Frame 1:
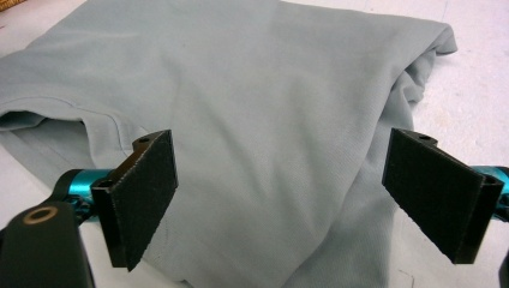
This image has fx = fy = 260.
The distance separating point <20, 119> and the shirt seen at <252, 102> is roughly seventeen centimetres.
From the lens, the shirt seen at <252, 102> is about nineteen centimetres away.
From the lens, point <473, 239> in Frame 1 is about seven centimetres away.
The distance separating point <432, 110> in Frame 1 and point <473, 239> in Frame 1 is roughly thirteen centimetres.
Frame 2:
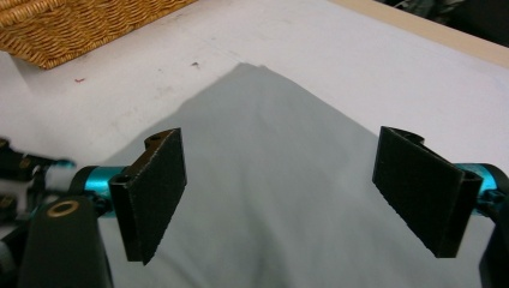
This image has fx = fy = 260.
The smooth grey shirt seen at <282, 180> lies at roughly twenty-one centimetres from the camera.
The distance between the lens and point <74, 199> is seven centimetres.
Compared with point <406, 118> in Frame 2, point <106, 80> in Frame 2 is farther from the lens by five centimetres.
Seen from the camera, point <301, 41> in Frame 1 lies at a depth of twenty-two centimetres.
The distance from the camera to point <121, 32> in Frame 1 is twenty-four centimetres.
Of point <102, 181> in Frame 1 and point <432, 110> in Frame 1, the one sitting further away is point <432, 110> in Frame 1.
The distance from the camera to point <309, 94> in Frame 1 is nineteen centimetres.
